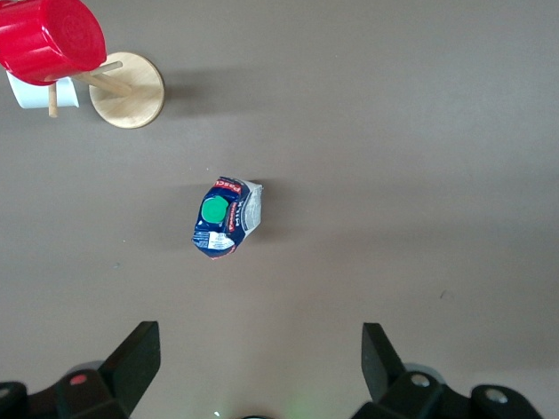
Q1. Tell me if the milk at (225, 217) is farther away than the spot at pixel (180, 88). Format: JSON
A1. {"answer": false}

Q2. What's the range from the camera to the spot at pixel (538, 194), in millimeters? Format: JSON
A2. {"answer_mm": 624}

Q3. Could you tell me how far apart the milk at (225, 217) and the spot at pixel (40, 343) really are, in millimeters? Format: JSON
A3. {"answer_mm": 538}

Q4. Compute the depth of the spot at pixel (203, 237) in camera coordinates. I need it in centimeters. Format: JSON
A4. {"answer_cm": 44.5}

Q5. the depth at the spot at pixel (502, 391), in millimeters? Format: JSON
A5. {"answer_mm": 96}

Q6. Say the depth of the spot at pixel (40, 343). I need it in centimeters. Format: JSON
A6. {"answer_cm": 68.0}

